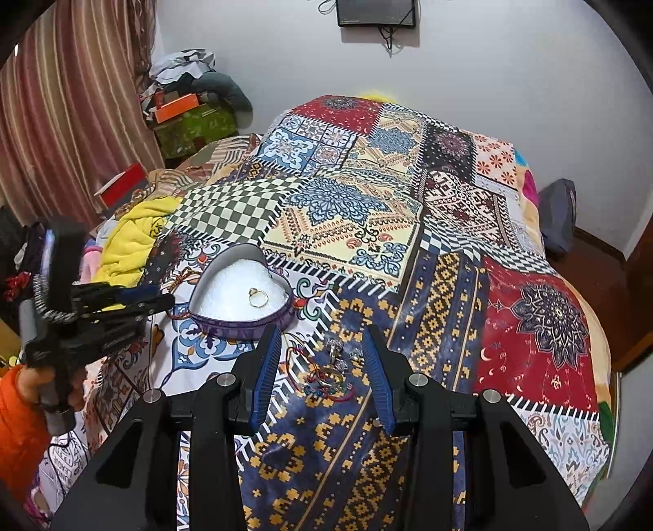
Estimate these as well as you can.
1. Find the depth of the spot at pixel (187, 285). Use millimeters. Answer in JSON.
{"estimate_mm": 269}
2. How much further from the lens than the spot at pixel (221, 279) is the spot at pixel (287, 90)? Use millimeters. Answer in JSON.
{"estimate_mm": 1032}
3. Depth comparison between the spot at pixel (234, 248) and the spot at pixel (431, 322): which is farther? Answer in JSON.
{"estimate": "spot at pixel (234, 248)"}
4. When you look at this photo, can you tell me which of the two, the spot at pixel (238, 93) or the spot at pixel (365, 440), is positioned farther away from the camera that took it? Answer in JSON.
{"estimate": "spot at pixel (238, 93)"}
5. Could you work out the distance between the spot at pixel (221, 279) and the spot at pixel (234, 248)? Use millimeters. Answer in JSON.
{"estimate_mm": 37}
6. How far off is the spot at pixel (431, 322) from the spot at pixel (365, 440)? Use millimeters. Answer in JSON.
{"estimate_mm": 122}
